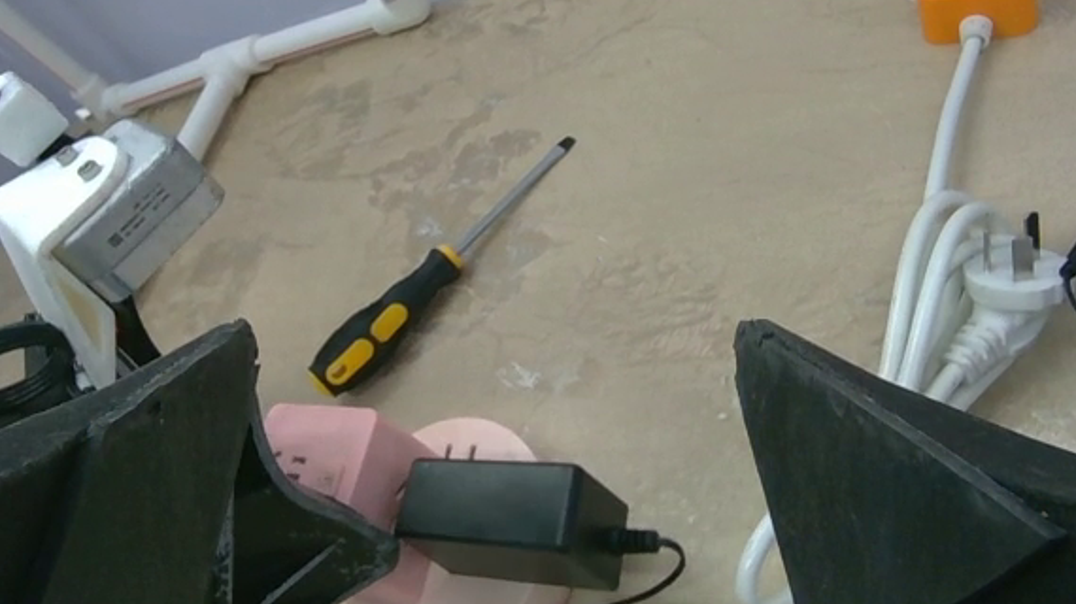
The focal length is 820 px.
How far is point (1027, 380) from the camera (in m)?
0.29
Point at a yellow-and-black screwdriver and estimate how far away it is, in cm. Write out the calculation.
Location: (365, 342)
Endpoints: (319, 387), (570, 136)
Span in the image = sqrt((570 - 319)^2 + (387 - 136)^2) = 355 px
True span ≈ 20.0 cm
Depth = focal length * true span / span in the image = 820 * 20.0 / 355 = 46.2 cm
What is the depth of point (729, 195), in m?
0.41
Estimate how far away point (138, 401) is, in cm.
10.1
